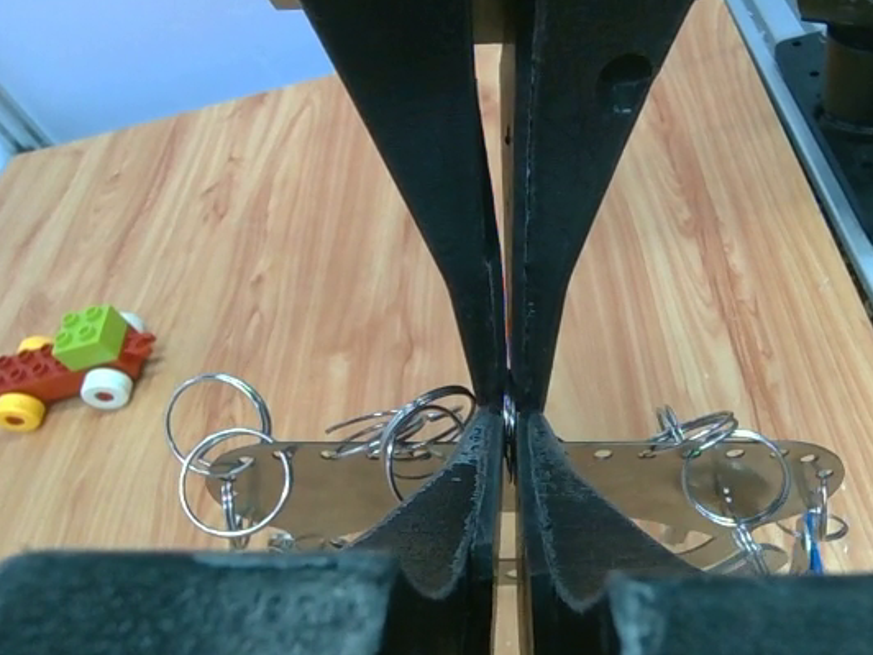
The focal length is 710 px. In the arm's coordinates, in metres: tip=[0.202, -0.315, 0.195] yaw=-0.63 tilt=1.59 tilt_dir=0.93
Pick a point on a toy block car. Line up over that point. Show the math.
Toy block car: pixel (33, 381)
Going straight down, the gripper lands at: (511, 422)
Offset right in the image ≈ -0.360 m
Offset up in the image ≈ 0.184 m
Image right, in the arm's axes = (cos(yaw), sin(yaw)) = (cos(-0.63), sin(-0.63)) = (0.808, -0.589)
Image up, in the arm's axes = (-sin(yaw), cos(yaw)) = (0.589, 0.808)
Move = offset right × image right + offset up × image up = -0.360 × (0.808, -0.589) + 0.184 × (0.589, 0.808) = (-0.183, 0.361) m
Goal = tip + move = (0.202, -0.315) + (-0.183, 0.361) = (0.019, 0.046) m
Distance to move = √((-0.183)² + 0.361²) = 0.405 m
Lined up to begin with (within 0.02 m)? 0.405 ≥ 0.02, so no
